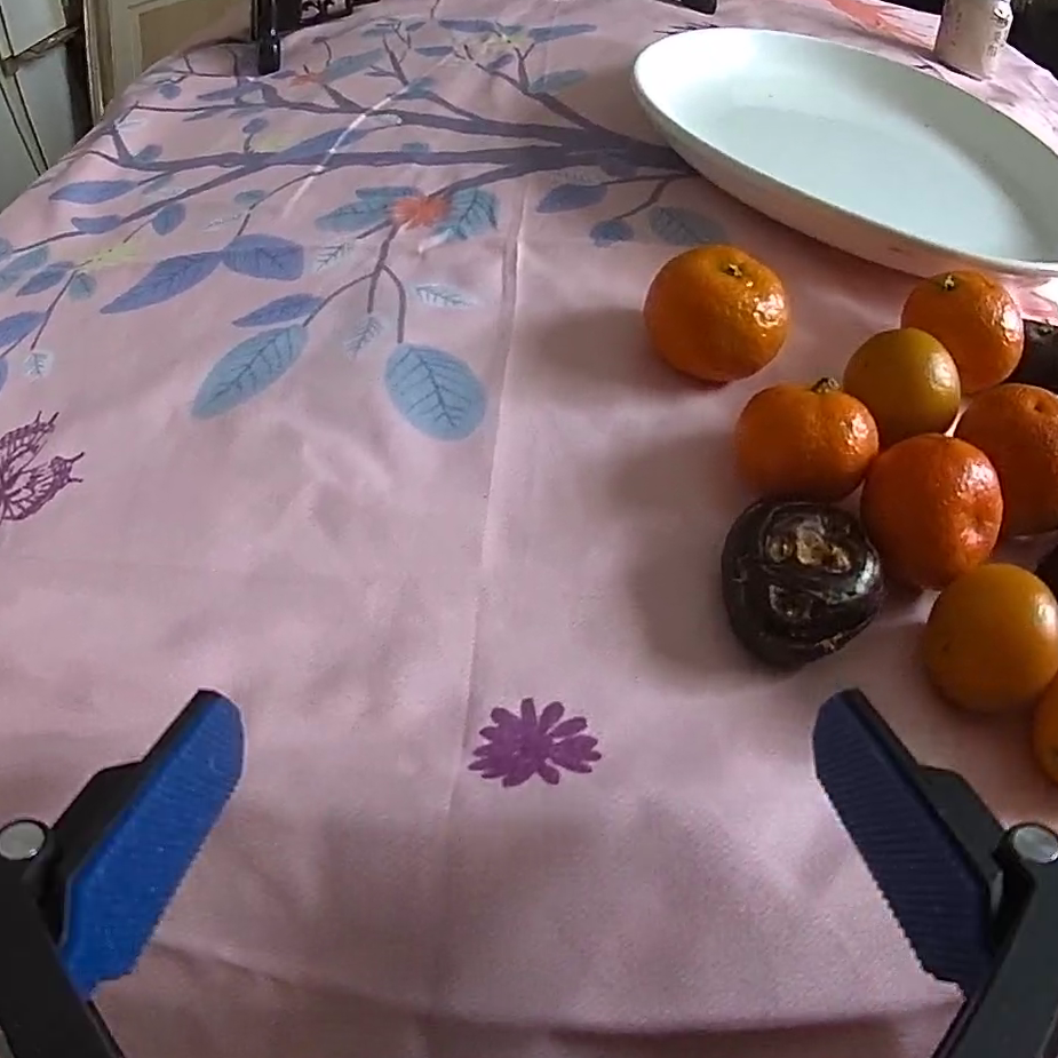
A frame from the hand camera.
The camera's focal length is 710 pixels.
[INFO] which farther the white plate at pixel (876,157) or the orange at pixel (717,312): white plate
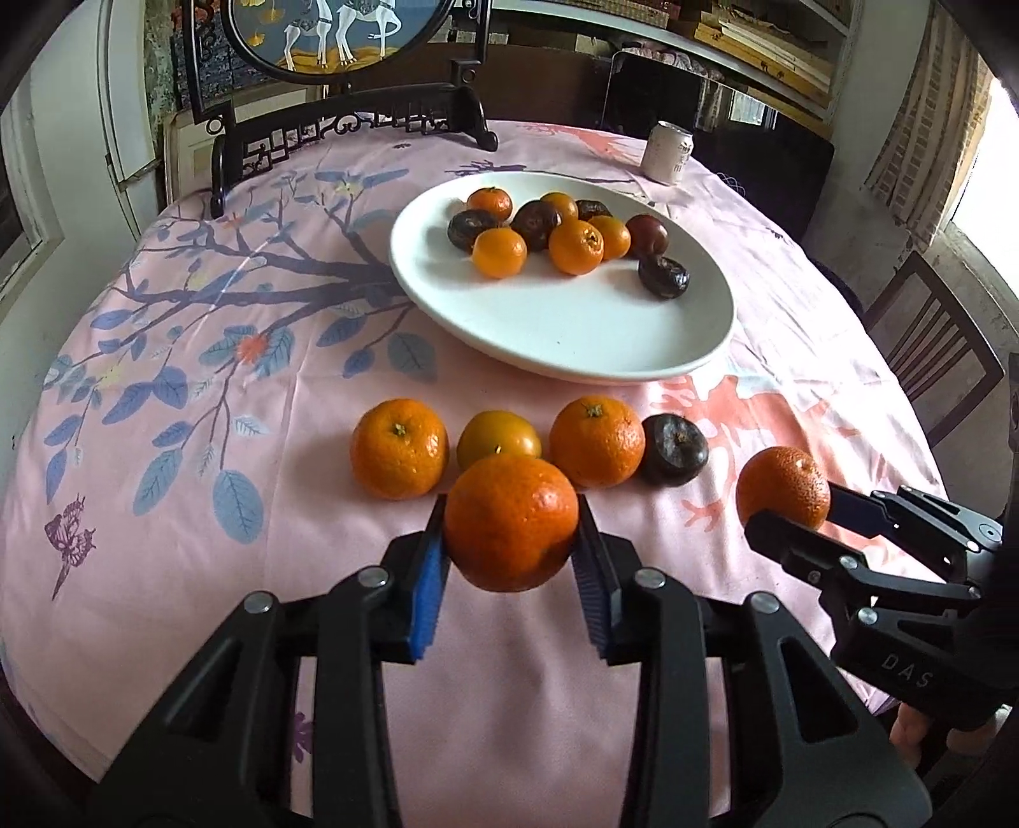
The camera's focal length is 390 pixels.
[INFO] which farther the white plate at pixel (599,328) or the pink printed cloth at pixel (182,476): white plate
